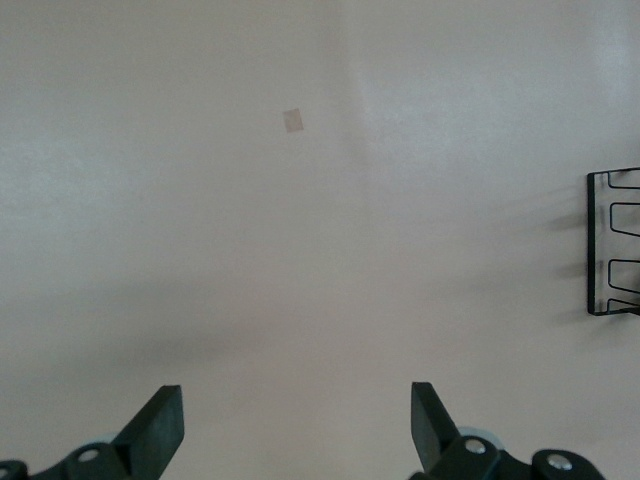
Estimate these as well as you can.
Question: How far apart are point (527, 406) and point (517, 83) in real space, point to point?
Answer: It's about 50.8 cm.

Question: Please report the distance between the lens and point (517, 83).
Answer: Approximately 56.6 cm.

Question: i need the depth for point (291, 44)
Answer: The depth is 53.1 cm.

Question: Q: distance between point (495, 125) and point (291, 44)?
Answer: ~31.7 cm

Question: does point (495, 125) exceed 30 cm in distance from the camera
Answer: yes

